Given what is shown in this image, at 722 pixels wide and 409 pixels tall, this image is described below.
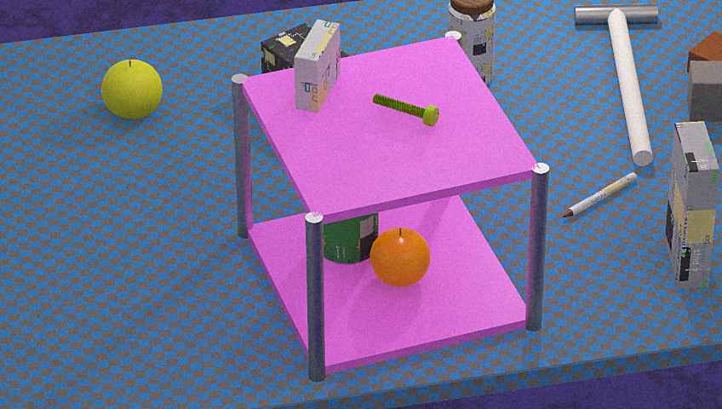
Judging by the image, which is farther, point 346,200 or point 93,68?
point 93,68

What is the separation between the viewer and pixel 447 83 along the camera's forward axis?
3.08 m

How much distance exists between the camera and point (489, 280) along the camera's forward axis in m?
3.14

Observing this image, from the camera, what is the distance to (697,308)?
3.12 m

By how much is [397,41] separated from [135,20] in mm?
1792

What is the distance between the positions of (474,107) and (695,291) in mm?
353

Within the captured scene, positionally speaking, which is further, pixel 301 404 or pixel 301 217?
pixel 301 217

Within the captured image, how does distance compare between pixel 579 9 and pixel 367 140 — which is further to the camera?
pixel 579 9

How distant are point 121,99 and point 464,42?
44.3 cm

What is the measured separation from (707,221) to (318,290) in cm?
47.7

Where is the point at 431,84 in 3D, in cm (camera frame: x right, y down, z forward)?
(8.1, -13.8, 308.0)

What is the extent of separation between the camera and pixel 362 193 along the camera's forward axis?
292.0 cm

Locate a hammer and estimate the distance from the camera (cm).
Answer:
(625,64), 346.6 cm

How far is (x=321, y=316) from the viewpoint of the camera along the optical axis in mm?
2965

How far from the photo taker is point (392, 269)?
309.4 centimetres

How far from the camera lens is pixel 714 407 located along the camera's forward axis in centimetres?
437.6

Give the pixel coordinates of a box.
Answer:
(691, 204)

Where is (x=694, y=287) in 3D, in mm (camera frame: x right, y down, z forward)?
(392, 98, 3147)

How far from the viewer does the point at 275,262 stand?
3170mm
